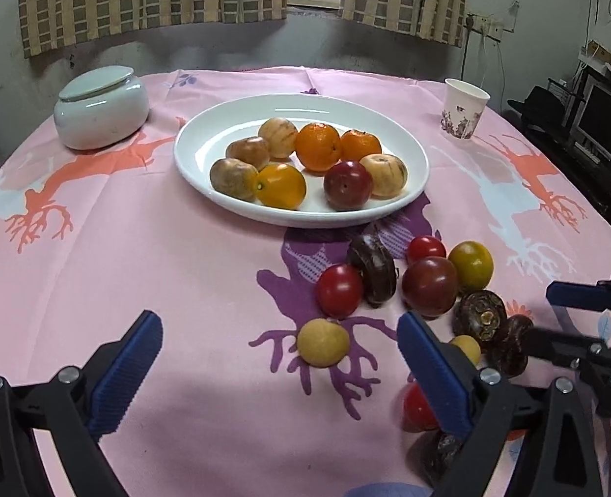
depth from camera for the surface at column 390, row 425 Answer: The surface at column 390, row 425 has a depth from the camera of 144 millimeters.
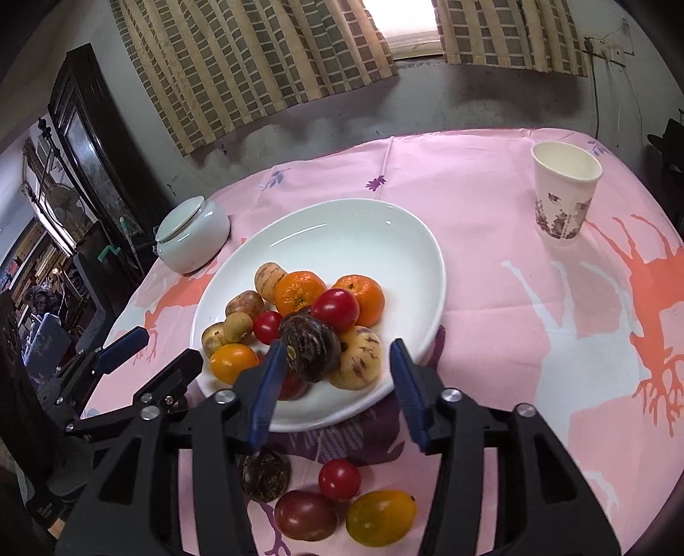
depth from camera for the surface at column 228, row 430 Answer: The surface at column 228, row 430 has a depth from the camera of 63 millimeters.
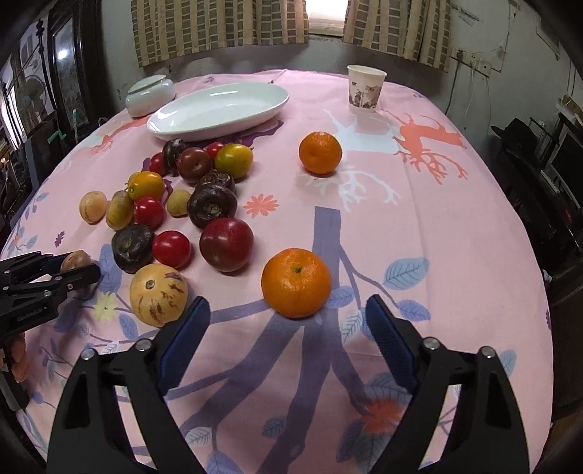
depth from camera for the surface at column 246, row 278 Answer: The surface at column 246, row 278 has a depth from the camera of 164 millimeters.
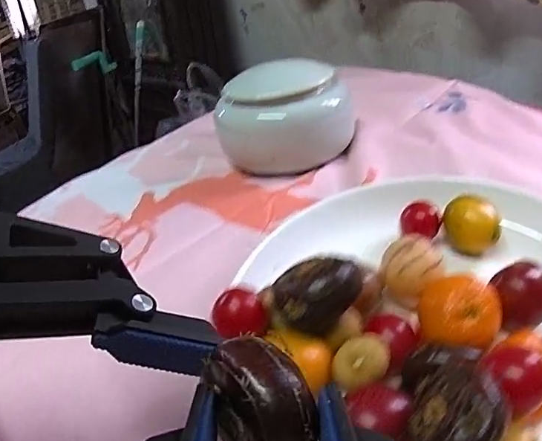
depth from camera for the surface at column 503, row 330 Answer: The surface at column 503, row 330 has a depth from the camera of 217 millimeters.
